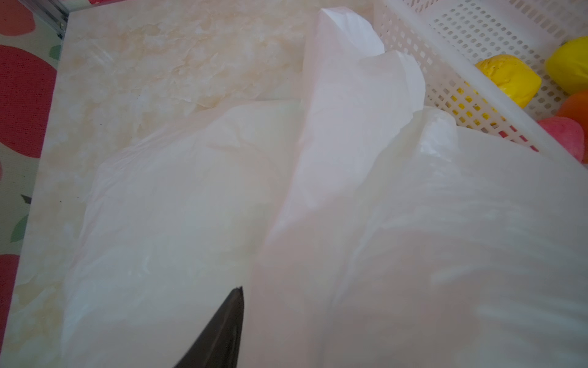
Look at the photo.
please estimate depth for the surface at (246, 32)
Estimated at 35 cm.
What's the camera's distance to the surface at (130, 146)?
It's about 31 cm away.
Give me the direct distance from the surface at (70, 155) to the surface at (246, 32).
Best guess: 33 cm.
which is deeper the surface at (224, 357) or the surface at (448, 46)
That would be the surface at (448, 46).
